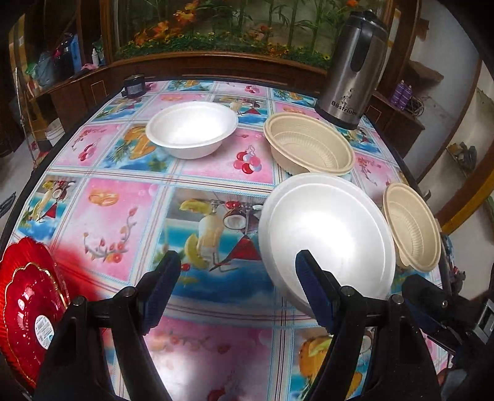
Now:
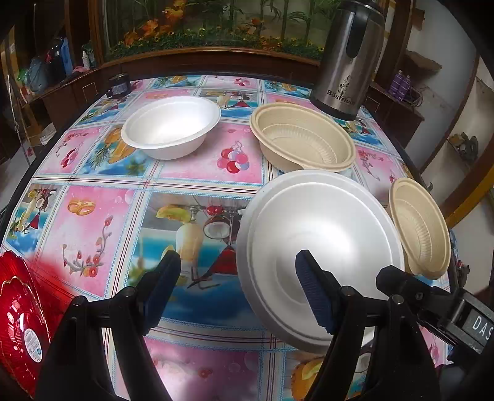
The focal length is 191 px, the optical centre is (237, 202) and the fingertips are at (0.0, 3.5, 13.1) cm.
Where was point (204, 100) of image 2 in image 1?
[220, 106]
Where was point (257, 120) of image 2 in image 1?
[270, 128]
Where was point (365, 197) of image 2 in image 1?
[363, 199]
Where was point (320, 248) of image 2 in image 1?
[324, 242]
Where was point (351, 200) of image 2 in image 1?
[351, 201]
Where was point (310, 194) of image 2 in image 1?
[315, 194]
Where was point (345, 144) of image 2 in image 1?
[346, 152]
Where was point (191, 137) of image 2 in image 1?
[213, 140]
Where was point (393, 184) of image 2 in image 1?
[387, 188]
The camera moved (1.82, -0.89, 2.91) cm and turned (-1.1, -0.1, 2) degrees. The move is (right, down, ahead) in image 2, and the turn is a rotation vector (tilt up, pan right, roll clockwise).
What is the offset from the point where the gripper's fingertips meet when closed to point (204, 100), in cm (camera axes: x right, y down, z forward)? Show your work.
In image 1: (220, 106)
Lens distortion: too large to triangulate
Estimated depth ≈ 24.3 cm
Right of the camera ≈ -4.7 cm
Down from the camera ≈ -14.7 cm
Offset = (right, down, depth) - fingertips = (-4.7, -14.7, 24.3) - (0.0, 3.5, 13.1) = (-4.7, -18.2, 11.2) cm
Between the fingers? no
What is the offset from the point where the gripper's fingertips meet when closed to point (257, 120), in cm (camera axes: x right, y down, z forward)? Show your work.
In image 1: (270, 128)
Lens distortion: small
Corrected for the turn = (270, 128) rotated by (1.1, 0.1, -2) degrees = (268, 123)
Shift in x = 268 - 257 = 11 px
Pixels from centre = 268 - 237 = 31 px
Depth = (focal length × move right - pixels from centre × move ahead) / shift = (191 × 1.82 - 31 × 2.91) / 11 = (347.62 - 90.21) / 11 = 257.41 / 11 = 23.4 cm
Right of the camera ≈ 2.7 cm
Down from the camera ≈ -10.8 cm
Offset = (right, down, depth) - fingertips = (2.7, -10.8, 23.4) - (0.0, 3.5, 13.1) = (2.7, -14.3, 10.3) cm
Between the fingers? no
